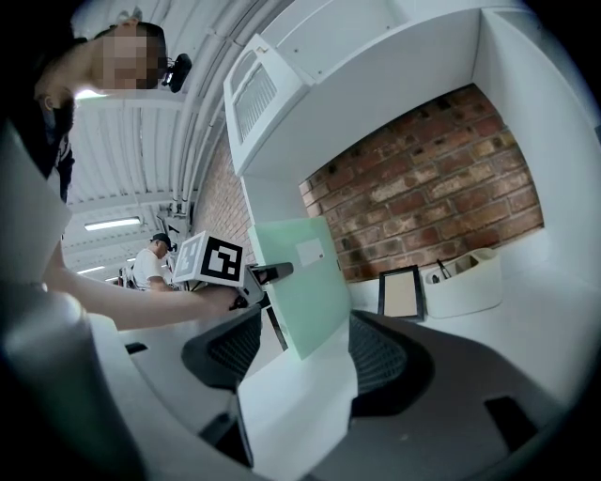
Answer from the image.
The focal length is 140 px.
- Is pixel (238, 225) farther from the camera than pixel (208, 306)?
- Yes.
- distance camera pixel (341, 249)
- 21.8 inches.
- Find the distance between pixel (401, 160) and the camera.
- 13.9 inches.
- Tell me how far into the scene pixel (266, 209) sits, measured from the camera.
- 15.9 inches.
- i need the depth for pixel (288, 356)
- 11.9 inches.
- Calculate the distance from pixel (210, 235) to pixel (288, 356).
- 13.4 inches.
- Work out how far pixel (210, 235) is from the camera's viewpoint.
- 6.5 inches.
